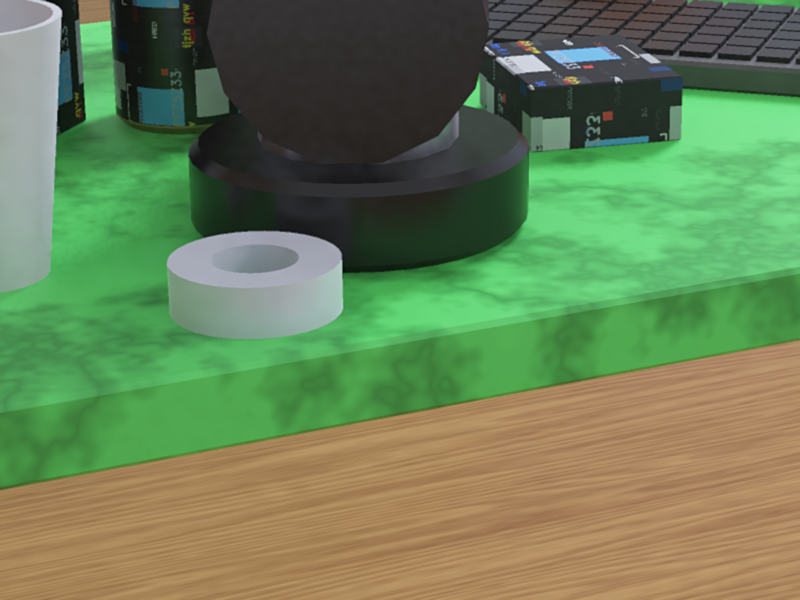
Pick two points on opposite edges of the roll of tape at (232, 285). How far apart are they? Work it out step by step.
Real span ≈ 6.1 cm
Opposite edges: (168, 287), (341, 282)
Apparent span = sqrt((341 - 168)^2 + (287 - 282)^2) = 173 px
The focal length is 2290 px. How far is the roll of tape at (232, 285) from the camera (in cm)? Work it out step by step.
Distance from the camera = focal length * real span / apparent span = 2290 * 6.1 / 173 = 80.7 cm
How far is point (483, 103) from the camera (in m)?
1.080
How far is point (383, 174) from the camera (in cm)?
86.2
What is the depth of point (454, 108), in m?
0.848
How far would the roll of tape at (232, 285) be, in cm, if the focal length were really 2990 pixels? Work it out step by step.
Distance from the camera = focal length * real span / apparent span = 2990 * 6.1 / 173 = 105.4 cm
